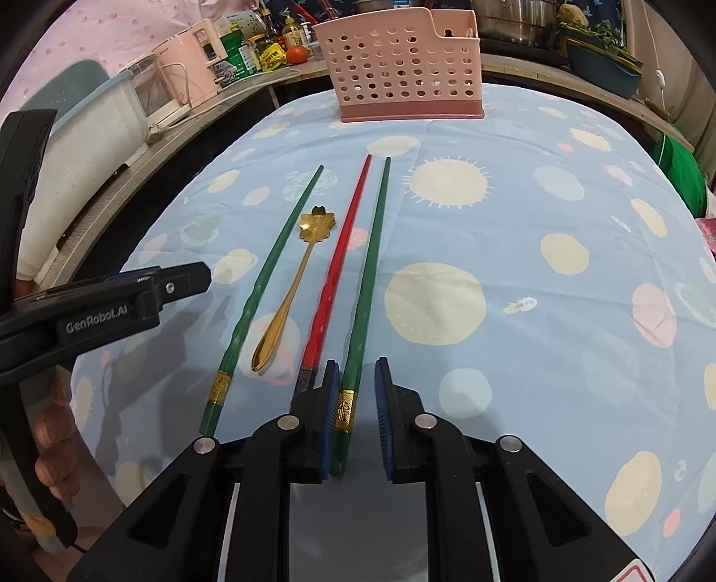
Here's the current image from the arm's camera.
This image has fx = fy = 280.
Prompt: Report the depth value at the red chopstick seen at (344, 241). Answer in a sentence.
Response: In camera coordinates, the red chopstick seen at (344, 241) has a depth of 17.7 cm.

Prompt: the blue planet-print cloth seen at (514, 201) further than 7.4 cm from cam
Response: Yes.

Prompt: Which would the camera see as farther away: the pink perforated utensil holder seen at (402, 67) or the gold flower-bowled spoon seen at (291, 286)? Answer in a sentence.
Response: Of the two, the pink perforated utensil holder seen at (402, 67) and the gold flower-bowled spoon seen at (291, 286), the farther is the pink perforated utensil holder.

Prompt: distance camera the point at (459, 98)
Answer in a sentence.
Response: Measured from the camera, the point at (459, 98) is 24.3 cm away.

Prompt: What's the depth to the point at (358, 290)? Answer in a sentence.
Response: From the viewpoint of this photo, the point at (358, 290) is 15.6 cm away.

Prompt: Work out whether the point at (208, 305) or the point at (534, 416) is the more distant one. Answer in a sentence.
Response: Of the point at (208, 305) and the point at (534, 416), the one sitting further away is the point at (208, 305).

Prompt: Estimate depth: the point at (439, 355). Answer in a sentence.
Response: By my estimate, the point at (439, 355) is 12.6 cm from the camera.

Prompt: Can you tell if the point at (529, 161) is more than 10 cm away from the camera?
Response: Yes.

